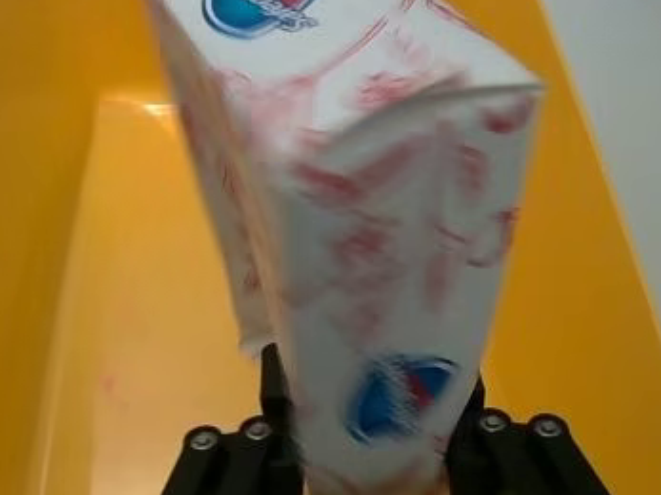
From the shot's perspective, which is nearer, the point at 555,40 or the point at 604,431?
the point at 604,431

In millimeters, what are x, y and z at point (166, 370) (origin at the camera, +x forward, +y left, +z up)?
(276, 60, -45)

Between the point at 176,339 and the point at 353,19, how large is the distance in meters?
0.206

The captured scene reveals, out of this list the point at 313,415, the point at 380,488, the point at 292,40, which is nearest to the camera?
the point at 292,40

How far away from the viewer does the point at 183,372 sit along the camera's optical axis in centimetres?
27.6

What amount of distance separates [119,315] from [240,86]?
0.689ft

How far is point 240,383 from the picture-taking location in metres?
0.275

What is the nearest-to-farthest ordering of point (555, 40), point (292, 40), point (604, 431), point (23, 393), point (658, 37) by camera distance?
1. point (292, 40)
2. point (604, 431)
3. point (555, 40)
4. point (23, 393)
5. point (658, 37)

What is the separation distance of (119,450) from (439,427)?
153 millimetres

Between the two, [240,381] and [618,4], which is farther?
[618,4]

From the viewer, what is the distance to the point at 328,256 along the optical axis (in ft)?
0.319

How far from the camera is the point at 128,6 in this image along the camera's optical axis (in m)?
0.314

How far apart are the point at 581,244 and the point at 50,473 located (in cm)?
18.5

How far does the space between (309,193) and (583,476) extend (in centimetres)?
8.5

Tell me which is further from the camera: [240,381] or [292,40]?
[240,381]

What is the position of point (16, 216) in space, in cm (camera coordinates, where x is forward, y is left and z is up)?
(26.4, 11.0, 1.1)

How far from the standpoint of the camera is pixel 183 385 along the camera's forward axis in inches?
10.74

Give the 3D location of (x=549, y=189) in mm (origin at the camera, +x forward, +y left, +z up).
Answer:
(218, -64, 17)

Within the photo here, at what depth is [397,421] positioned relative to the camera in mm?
133

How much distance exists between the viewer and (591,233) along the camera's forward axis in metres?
0.191

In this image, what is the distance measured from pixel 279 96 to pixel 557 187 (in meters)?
0.140

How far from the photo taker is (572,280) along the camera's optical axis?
203mm

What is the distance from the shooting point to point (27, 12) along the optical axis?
11.21 inches
